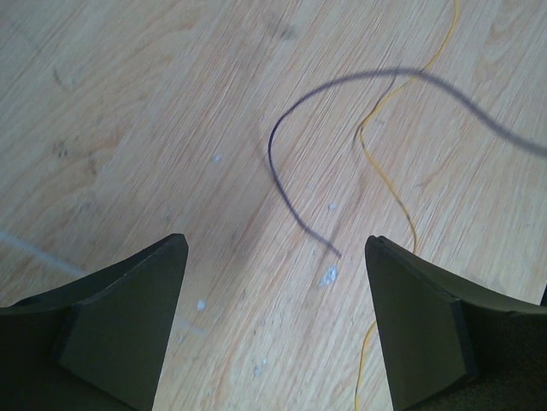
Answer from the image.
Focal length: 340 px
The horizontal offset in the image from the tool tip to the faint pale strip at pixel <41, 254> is 13 cm left.
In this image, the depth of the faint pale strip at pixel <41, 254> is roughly 19 cm.
